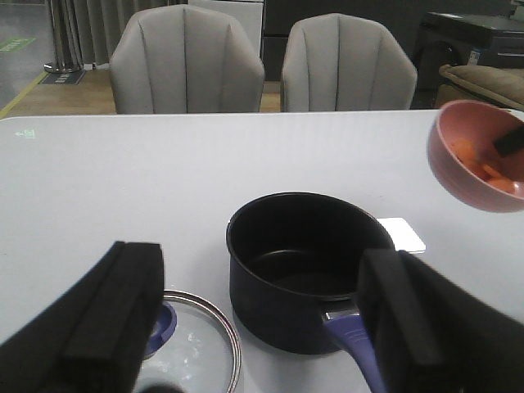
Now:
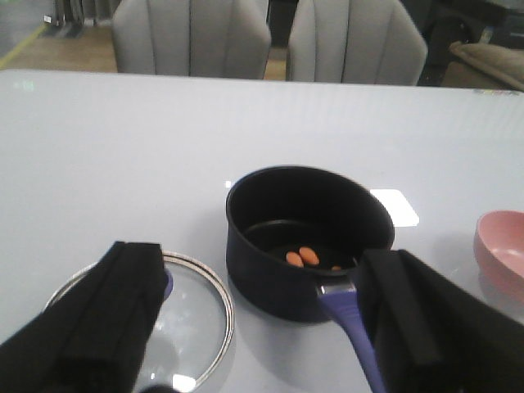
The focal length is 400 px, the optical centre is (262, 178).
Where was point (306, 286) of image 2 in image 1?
[311, 314]
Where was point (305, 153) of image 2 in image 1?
[304, 181]
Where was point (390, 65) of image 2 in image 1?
[382, 91]
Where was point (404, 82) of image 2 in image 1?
[396, 107]
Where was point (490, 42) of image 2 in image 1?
[478, 63]
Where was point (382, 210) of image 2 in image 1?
[383, 230]
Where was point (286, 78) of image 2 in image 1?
[281, 110]
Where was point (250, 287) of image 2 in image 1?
[256, 321]
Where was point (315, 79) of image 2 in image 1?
[309, 109]
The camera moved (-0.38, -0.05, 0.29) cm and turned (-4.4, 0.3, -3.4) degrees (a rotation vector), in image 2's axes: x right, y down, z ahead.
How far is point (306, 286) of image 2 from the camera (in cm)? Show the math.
Match in image 1: (311, 314)
Lens distortion: small
Corrected for the turn = (311, 314) rotated by (4.4, -0.3, 3.4) degrees = (301, 283)
Shift in x = 301 − 306 = -5 px, too small to triangulate
Depth ≈ 35.1 cm
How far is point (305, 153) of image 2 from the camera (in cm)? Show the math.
Match in image 1: (304, 181)
Lens distortion: small
Corrected for the turn = (304, 181) rotated by (4.4, -0.3, 3.4) degrees = (303, 153)
Shift in x = 303 − 305 = -2 px, too small to triangulate
Depth ≈ 67.4 cm
